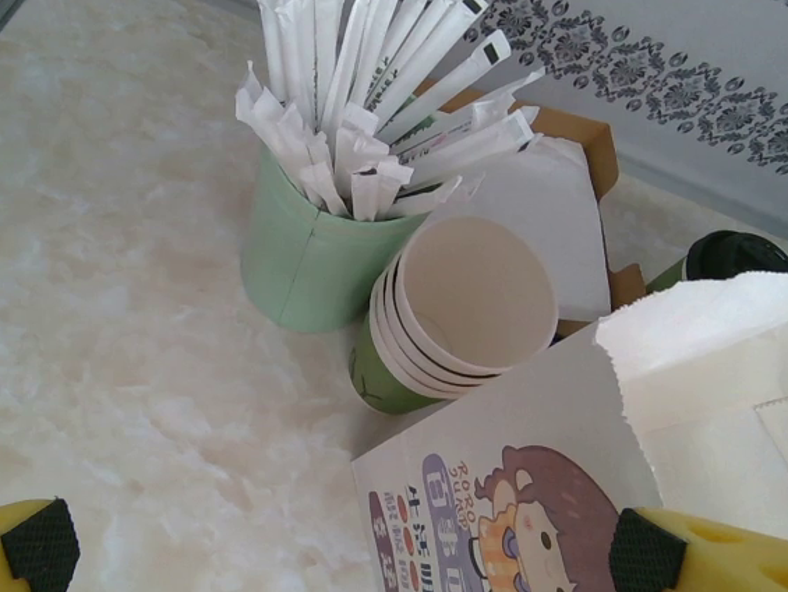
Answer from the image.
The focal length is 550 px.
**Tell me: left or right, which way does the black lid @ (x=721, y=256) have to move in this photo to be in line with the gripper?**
left

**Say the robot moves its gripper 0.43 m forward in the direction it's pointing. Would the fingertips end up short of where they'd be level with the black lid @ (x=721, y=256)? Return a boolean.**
false

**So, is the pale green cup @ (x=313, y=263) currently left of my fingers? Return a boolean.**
true

